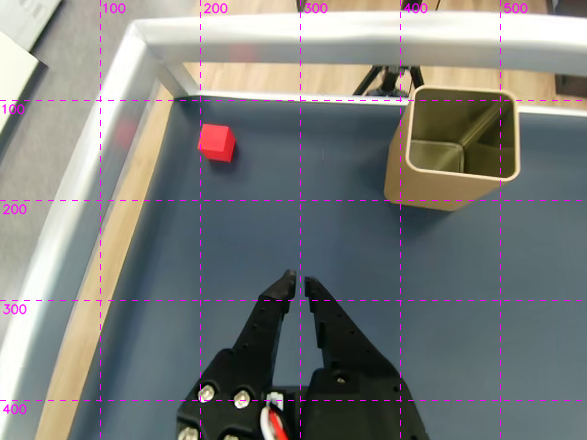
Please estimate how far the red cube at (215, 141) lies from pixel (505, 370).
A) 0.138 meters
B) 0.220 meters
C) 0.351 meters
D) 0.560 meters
C
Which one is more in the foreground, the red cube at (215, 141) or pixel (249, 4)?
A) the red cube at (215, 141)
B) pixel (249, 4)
A
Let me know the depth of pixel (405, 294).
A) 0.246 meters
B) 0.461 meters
A
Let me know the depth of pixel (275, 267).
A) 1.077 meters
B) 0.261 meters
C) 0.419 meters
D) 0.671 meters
B
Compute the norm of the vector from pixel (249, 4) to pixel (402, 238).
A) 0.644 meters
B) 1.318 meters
B
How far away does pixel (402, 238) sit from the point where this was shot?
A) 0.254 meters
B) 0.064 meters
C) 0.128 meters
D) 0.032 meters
A
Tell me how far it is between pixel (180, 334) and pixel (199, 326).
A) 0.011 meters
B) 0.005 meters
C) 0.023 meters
C
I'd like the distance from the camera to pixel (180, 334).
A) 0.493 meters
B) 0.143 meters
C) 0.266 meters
C
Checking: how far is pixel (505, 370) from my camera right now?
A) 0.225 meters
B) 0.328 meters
A
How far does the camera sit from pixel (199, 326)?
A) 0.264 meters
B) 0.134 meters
A
